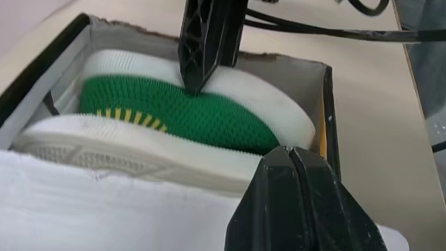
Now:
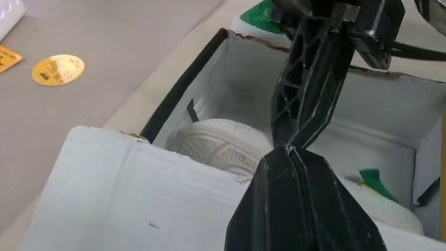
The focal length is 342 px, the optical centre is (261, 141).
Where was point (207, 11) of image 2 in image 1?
out of view
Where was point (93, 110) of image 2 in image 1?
out of view
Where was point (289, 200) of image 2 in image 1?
on the gripper
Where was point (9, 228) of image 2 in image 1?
out of view
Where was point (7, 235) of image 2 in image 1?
out of view
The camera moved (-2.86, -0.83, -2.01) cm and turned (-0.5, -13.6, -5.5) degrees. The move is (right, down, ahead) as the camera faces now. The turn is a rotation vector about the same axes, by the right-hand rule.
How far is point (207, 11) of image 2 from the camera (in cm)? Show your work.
In image 1: out of view, so can't triangulate
Estimated depth: about 35.7 cm
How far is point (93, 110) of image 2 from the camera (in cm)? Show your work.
In image 1: out of view, so can't triangulate
Estimated depth: about 25.5 cm
